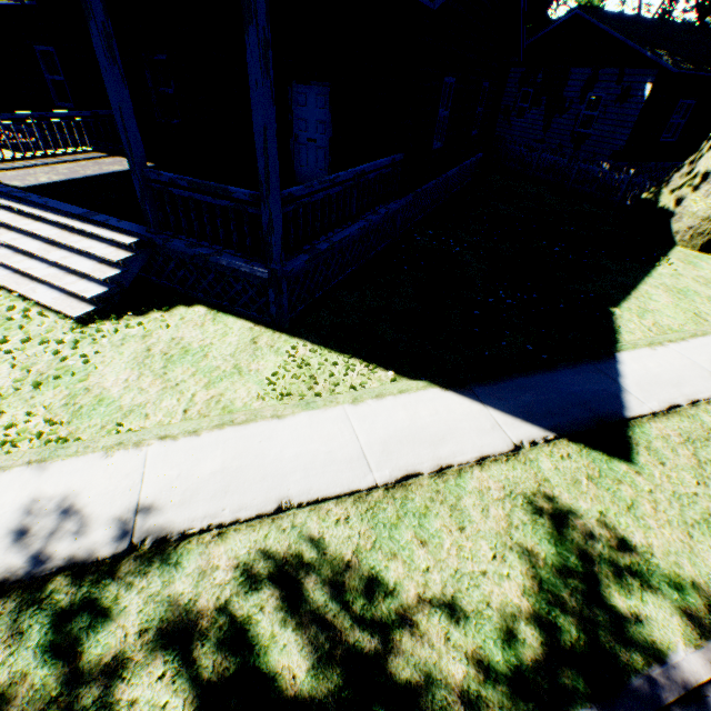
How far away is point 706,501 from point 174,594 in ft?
17.0

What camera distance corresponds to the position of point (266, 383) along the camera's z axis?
487cm

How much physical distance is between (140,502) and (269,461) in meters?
1.22

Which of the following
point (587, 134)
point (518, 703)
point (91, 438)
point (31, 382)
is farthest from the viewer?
point (587, 134)

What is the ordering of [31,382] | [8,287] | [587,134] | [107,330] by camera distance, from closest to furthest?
1. [31,382]
2. [107,330]
3. [8,287]
4. [587,134]

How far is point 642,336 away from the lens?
6488mm

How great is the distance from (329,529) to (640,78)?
2201 cm

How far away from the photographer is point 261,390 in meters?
4.76

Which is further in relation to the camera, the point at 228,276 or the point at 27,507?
the point at 228,276

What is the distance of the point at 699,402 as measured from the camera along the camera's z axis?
16.3ft

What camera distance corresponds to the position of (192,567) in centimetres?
294

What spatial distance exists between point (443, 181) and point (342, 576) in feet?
41.4

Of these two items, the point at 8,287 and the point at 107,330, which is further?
the point at 8,287

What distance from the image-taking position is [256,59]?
378 centimetres

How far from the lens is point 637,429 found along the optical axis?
449cm

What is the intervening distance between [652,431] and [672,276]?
21.9 feet

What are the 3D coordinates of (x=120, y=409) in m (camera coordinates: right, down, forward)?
(-2.87, 0.66, 4.35)

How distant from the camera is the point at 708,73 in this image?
555 inches

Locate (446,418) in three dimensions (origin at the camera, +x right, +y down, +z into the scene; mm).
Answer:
(1131, 784, 4441)

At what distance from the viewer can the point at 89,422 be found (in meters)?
4.16

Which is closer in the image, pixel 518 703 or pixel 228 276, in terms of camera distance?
pixel 518 703

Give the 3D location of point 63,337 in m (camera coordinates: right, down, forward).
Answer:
(-4.36, -0.27, 5.31)

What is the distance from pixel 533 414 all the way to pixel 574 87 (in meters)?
21.7
